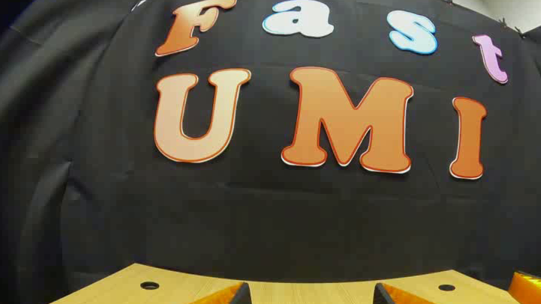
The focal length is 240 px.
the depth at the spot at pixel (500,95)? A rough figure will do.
57 centimetres
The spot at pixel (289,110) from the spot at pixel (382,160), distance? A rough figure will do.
29 centimetres
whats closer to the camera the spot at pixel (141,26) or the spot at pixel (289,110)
The spot at pixel (289,110)
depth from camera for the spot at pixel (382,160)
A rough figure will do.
59 centimetres
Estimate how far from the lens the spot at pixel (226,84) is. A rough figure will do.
67 centimetres
